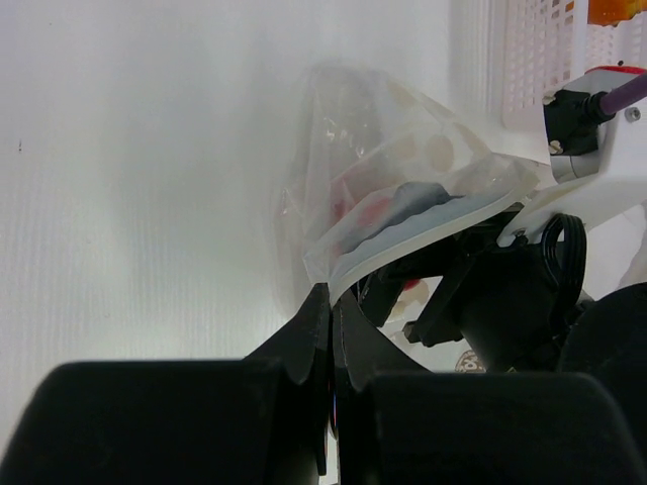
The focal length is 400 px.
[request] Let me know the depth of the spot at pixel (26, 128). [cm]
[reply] Approx. 23.9 cm
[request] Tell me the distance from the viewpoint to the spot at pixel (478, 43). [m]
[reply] Approx. 0.385 m
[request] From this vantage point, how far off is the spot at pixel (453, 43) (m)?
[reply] Approx. 0.372 m
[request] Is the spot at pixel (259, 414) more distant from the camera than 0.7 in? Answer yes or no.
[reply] Yes
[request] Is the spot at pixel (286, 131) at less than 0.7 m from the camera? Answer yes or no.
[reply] Yes
